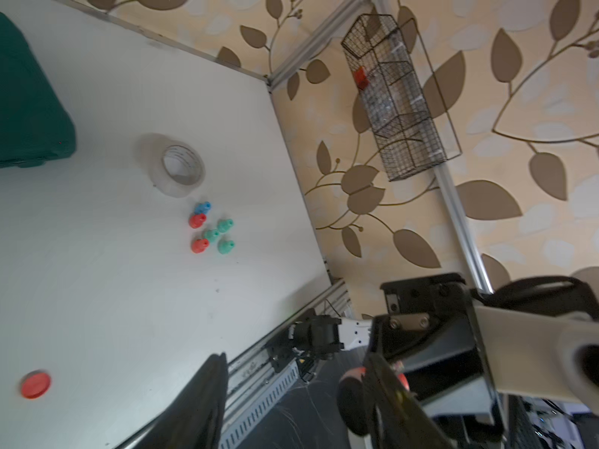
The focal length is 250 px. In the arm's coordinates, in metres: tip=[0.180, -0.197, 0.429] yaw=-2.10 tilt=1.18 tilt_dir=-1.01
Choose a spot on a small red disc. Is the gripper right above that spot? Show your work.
Small red disc: pixel (36, 384)
Going straight down, the gripper lands at: (67, 371)
Offset right in the image ≈ -0.026 m
Offset up in the image ≈ -0.014 m
Image right, in the arm's axes = (cos(yaw), sin(yaw)) = (cos(-2.10), sin(-2.10)) = (-0.505, -0.863)
Image up, in the arm's axes = (-sin(yaw), cos(yaw)) = (0.863, -0.505)
Move = offset right · image right + offset up · image up = -0.026 · (-0.505, -0.863) + (-0.014) · (0.863, -0.505) = (0.001, 0.030) m
Goal = tip + move = (0.180, -0.197) + (0.001, 0.030) = (0.181, -0.167) m
Length of the move = √(0.001² + 0.030²) = 0.030 m
Lined up (within 0.02 m)? 0.030 ≥ 0.02, so no
